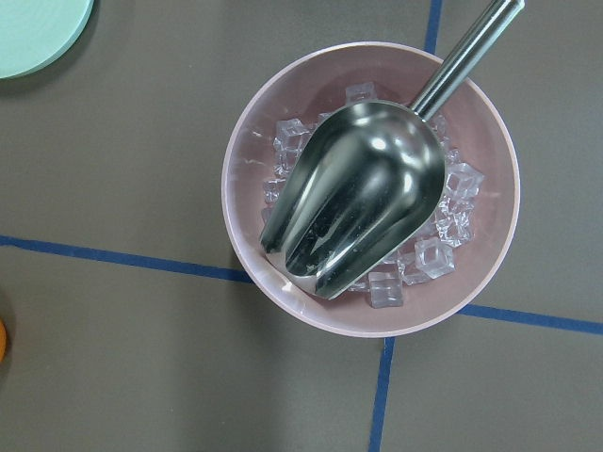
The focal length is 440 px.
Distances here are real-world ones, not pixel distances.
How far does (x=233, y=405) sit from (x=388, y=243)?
205 mm

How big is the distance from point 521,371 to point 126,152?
403 mm

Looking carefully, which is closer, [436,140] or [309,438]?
[436,140]

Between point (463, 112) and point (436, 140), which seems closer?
point (436, 140)

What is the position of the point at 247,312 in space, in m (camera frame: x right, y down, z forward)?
(-0.049, 0.078, 0.389)

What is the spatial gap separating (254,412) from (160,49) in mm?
340

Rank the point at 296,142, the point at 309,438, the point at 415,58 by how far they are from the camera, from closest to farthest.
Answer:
the point at 415,58
the point at 296,142
the point at 309,438

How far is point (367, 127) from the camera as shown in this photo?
0.293 metres

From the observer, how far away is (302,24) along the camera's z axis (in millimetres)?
399

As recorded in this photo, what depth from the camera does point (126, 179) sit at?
1.299 feet

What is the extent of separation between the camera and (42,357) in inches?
15.34

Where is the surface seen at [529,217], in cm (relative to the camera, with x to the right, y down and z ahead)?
(20.1, -0.6, 38.7)

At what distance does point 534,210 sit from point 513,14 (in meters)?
0.182

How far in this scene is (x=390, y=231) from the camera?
1.008ft

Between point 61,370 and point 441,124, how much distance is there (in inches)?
15.31

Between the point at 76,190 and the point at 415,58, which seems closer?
the point at 415,58

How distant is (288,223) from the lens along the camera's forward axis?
0.322 metres

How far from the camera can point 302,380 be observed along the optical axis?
0.385 m

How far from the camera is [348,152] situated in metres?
0.300

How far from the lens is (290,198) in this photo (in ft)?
1.041

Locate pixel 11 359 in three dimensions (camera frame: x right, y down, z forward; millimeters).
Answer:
(-262, 121, 390)

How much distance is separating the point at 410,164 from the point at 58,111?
32.2 cm

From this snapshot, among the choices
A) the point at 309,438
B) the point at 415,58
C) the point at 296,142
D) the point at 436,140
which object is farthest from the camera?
the point at 309,438
